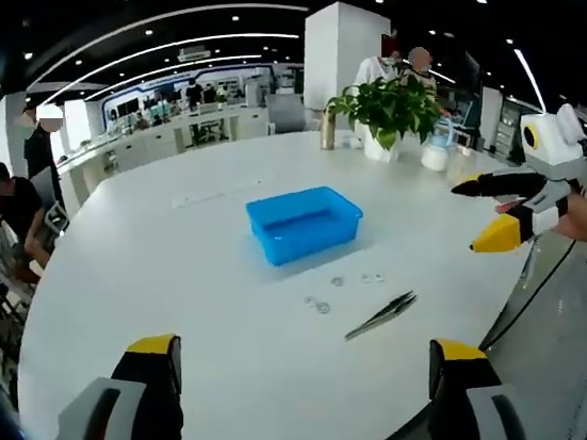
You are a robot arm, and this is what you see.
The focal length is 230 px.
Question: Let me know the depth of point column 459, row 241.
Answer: 14.2 in.

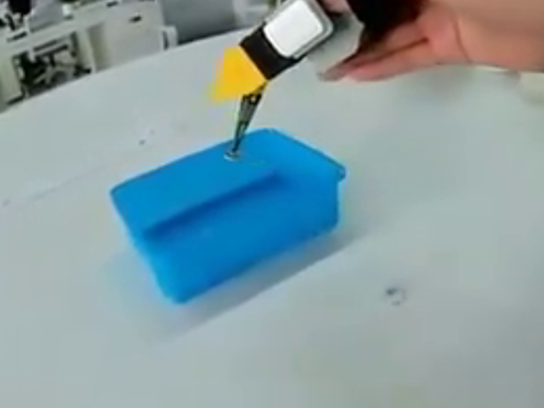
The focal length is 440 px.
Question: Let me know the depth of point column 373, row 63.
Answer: 9.9 in.

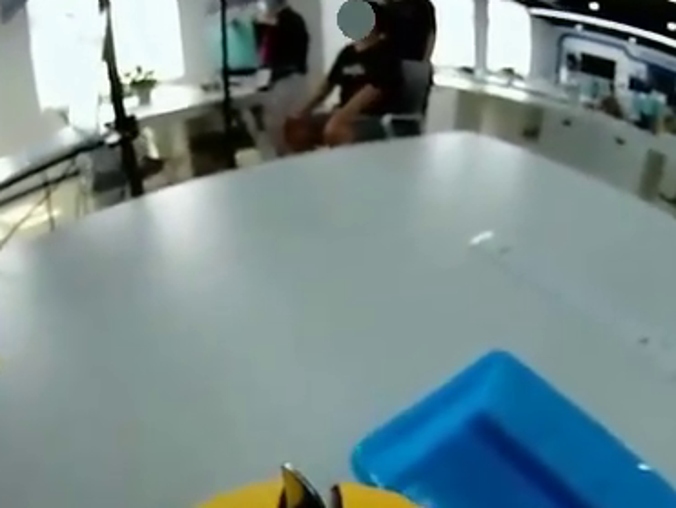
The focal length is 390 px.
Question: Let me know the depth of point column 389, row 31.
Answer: 70.9 in.

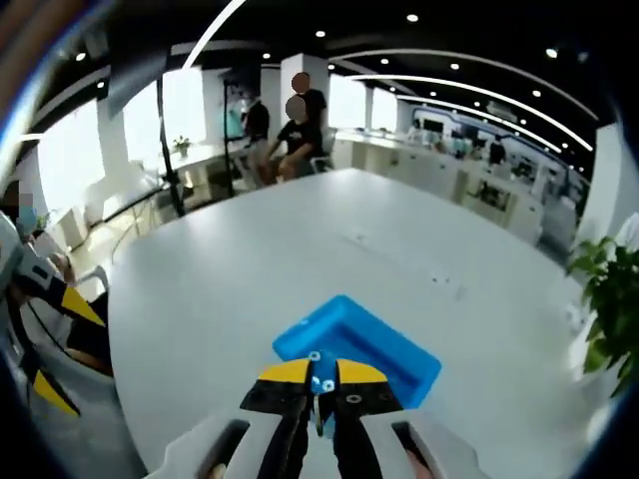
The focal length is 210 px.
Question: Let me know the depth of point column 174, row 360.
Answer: 9.1 in.

